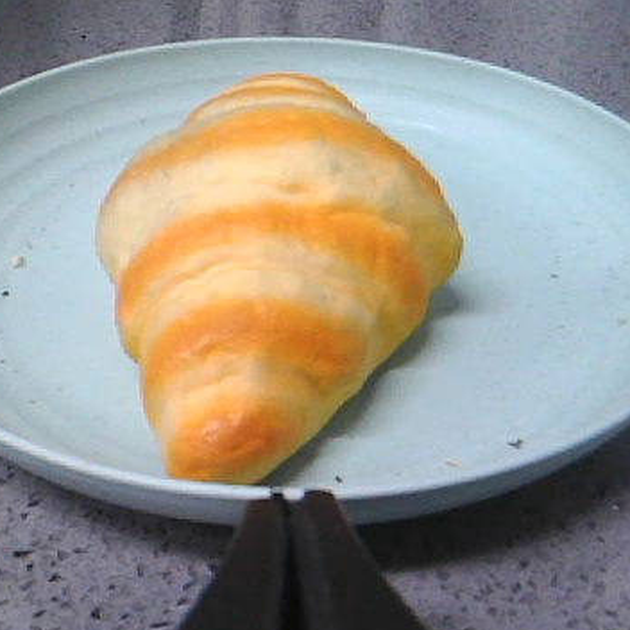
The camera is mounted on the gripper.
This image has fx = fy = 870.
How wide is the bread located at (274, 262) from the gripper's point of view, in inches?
3.0 in.
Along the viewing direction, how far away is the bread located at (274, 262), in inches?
6.9 in.
